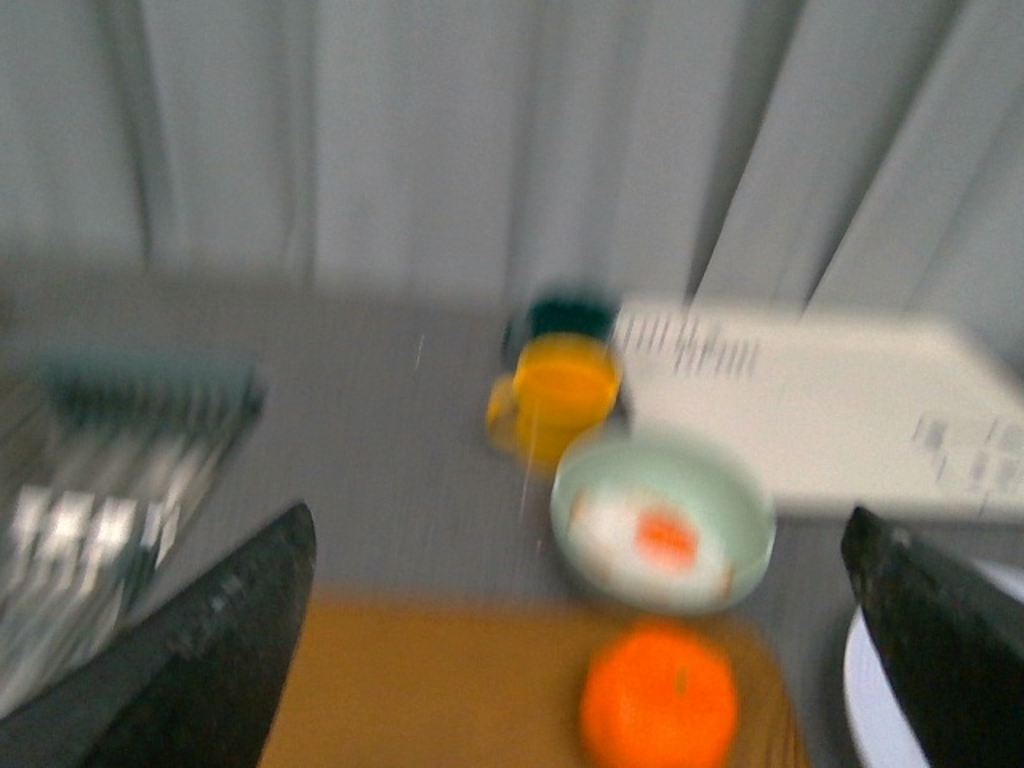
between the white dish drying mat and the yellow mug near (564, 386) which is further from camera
The white dish drying mat

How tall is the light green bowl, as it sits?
Roughly 5.3 centimetres

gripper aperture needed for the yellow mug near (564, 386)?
Roughly 7.1 centimetres

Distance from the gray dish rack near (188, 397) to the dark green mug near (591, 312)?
Roughly 33.9 centimetres

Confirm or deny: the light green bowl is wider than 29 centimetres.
Nope

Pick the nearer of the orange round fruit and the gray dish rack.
The orange round fruit

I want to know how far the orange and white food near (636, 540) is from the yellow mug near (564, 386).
Roughly 11.9 centimetres

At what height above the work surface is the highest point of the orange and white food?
Roughly 3.7 centimetres

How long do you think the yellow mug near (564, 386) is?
Roughly 11.2 centimetres

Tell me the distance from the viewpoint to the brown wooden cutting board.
Roughly 33.0 centimetres

